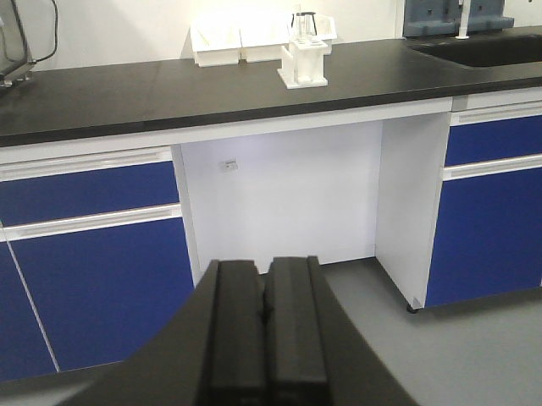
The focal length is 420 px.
[request] Estimate depth: pixel (307, 249). [cm] No need to be exact.
[reply] 154 centimeters
[request] what's the real distance pixel (307, 249) to pixel (83, 259)
[cm] No need to be exact.
[reply] 81 centimeters
[request] For pixel (445, 206) and pixel (399, 206), whose distance to the camera is larger?
[reply] Pixel (399, 206)
[request] If I'm looking through this camera, how far away is pixel (83, 259)? [cm] No need to be exact.
[reply] 100 centimeters
[request] What depth would a depth sensor at the camera report for pixel (240, 106)? [cm] No need to be exact.
[reply] 93 centimeters
[request] Identify whichever of pixel (147, 264) and pixel (101, 17) lies farther from the camera.
[reply] Pixel (101, 17)
